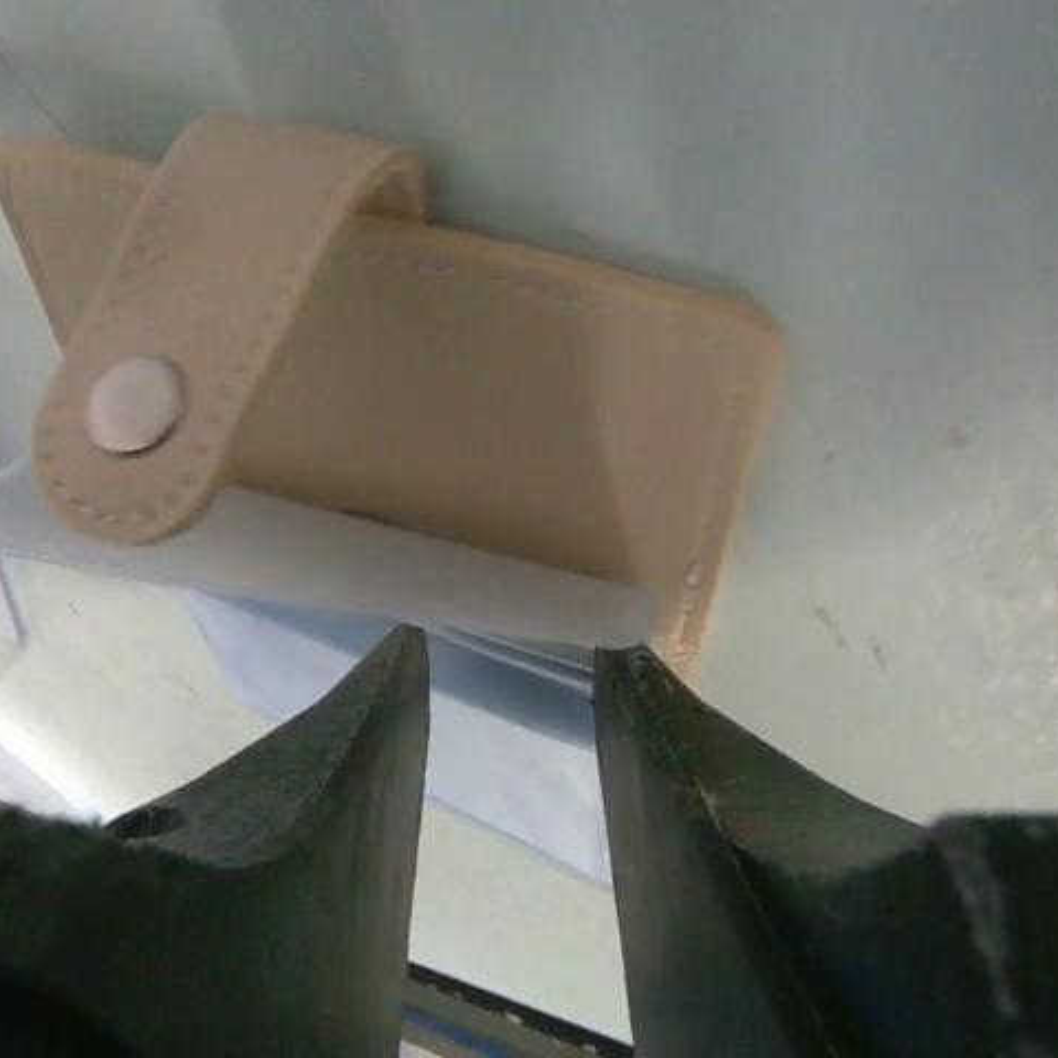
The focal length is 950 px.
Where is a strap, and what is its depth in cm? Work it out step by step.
Location: (256, 188)
Edge pixels: (55, 507), (334, 132)
Size in the image = √((334 - 55)² + (507 - 132)²) = 467 px
Actual size ≈ 4.6 cm
Distance from the camera = focal length · actual size / size in the image = 950 · 4.6 / 467 = 9.4 cm
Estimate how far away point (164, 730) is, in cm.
31.0
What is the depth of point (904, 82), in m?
0.07
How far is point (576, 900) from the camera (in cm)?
24.5
